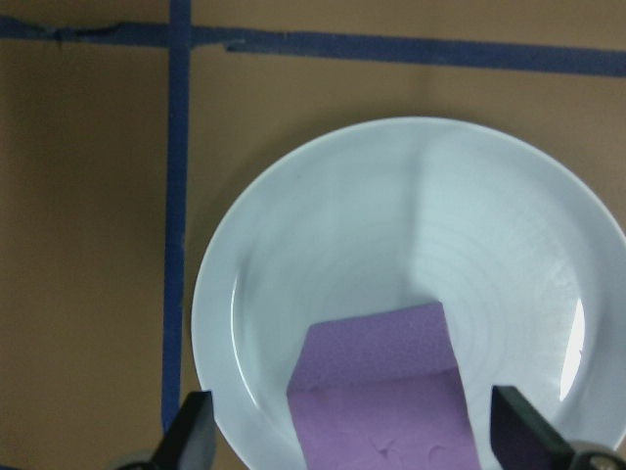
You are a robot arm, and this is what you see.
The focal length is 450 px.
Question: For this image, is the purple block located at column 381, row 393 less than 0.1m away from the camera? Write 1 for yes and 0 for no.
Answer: 0

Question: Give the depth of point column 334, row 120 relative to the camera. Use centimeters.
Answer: 19.6

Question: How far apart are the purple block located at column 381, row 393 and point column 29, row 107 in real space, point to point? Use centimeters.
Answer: 20.7

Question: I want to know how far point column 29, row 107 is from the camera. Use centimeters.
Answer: 21.6

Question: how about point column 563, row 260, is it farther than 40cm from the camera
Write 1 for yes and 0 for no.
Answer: 0

